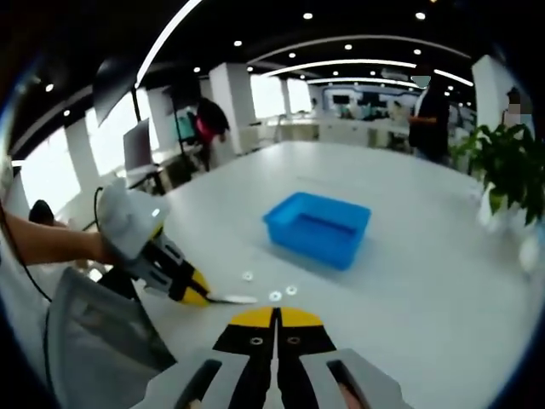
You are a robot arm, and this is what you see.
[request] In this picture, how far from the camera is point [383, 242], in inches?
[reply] 11.9
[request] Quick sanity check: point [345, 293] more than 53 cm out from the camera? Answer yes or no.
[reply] No
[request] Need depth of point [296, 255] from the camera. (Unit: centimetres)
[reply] 31.5
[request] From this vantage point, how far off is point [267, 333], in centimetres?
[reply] 7.0
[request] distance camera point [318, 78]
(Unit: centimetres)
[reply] 424.0
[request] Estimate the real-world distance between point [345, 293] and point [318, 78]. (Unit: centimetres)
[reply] 606.9
